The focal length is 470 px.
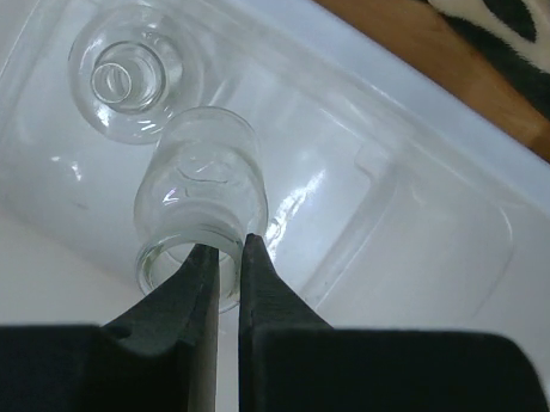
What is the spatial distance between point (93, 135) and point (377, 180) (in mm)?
202

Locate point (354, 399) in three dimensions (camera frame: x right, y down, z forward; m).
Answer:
(0.005, 0.013, 0.031)

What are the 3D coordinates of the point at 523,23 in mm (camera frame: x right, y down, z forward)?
(127, -94, 238)

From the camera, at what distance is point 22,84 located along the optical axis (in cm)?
30.7

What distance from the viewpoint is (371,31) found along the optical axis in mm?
302

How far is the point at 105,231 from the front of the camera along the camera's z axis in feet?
1.11

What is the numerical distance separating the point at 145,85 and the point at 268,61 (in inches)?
3.85

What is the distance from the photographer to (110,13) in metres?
0.29

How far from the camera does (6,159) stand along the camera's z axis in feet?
1.06

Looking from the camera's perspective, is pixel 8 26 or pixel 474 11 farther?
pixel 8 26

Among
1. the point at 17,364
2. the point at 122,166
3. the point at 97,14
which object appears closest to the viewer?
the point at 17,364

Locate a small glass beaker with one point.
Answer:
[200, 198]

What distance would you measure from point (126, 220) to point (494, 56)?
265 millimetres

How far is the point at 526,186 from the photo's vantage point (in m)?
0.15

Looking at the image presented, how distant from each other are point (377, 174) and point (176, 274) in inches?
9.67

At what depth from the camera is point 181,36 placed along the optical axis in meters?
0.30

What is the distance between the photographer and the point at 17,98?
0.31 m

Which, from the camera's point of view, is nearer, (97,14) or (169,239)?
(169,239)
